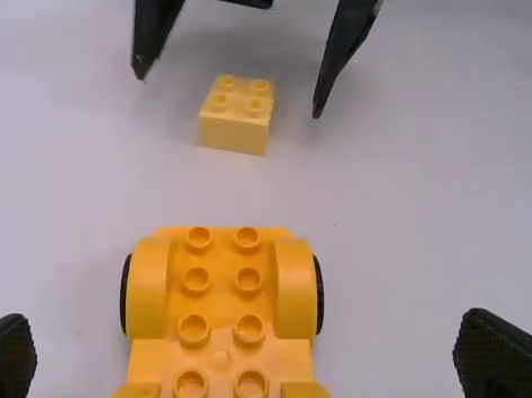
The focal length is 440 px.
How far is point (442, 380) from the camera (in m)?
0.143
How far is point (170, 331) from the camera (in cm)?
13.0
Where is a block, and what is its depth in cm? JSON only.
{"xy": [237, 117], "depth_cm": 20.2}
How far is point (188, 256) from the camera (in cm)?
14.6
